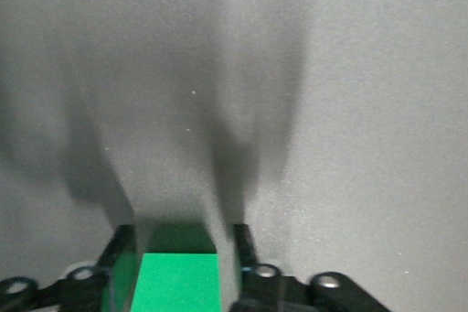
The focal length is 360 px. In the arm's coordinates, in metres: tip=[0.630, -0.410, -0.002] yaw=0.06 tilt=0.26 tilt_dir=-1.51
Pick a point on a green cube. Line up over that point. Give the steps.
Green cube: pixel (177, 291)
Where the gripper would land: (184, 255)
Offset right in the picture ≈ 0.000 m
Offset up in the picture ≈ 0.013 m, ignoring height (the point only appears below the landing spot because of the viewpoint)
Picture right, in the arm's axes = (cos(yaw), sin(yaw)) = (cos(0.06), sin(0.06)) = (0.998, 0.060)
Picture up, in the arm's axes = (-sin(yaw), cos(yaw)) = (-0.060, 0.998)
Move = offset right × picture right + offset up × picture up = 0.000 × (0.998, 0.060) + 0.013 × (-0.060, 0.998) = (-0.001, 0.013) m
Goal = tip + move = (0.630, -0.410) + (-0.001, 0.013) = (0.629, -0.397) m
Length of the move = √((-0.001)² + 0.013²) = 0.013 m
Lined up to begin with (within 0.02 m)? 0.013 < 0.02, so yes
